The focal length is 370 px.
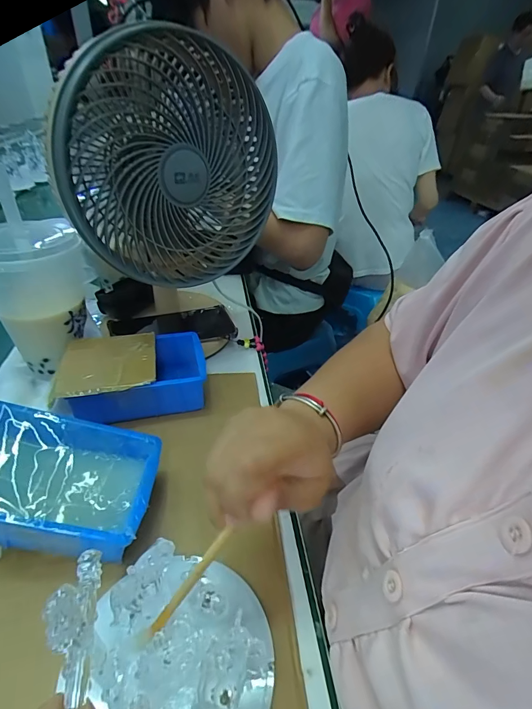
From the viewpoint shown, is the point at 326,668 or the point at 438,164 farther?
the point at 438,164

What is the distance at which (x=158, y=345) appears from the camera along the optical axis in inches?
17.59

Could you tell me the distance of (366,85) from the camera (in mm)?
1096

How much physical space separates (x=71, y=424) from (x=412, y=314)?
314 millimetres

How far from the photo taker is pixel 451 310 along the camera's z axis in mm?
280

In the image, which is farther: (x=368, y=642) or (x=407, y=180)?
(x=407, y=180)

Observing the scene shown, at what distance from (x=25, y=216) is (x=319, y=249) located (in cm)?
111.6

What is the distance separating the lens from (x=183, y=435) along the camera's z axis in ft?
1.384

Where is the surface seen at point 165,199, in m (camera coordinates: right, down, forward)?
(-0.099, -0.153, 0.360)

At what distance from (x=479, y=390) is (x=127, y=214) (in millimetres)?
329

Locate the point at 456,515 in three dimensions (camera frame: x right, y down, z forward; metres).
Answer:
(0.095, 0.080, 0.181)

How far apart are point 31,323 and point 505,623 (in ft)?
1.511

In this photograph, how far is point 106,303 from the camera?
51.5 centimetres

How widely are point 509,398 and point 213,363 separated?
1.195 ft

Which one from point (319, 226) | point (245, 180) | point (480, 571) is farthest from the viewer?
point (319, 226)

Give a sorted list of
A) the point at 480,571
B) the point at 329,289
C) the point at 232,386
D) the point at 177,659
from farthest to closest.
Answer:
1. the point at 329,289
2. the point at 232,386
3. the point at 177,659
4. the point at 480,571

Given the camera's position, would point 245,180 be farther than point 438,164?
No

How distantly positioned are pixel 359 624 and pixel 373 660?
0.061 ft

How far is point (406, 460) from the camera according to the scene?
0.220m

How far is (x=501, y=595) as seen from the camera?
0.154 meters

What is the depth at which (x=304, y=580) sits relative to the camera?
0.932 feet

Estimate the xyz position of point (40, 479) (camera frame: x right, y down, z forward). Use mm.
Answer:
(-166, 92, 270)

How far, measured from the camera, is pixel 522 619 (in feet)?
0.471
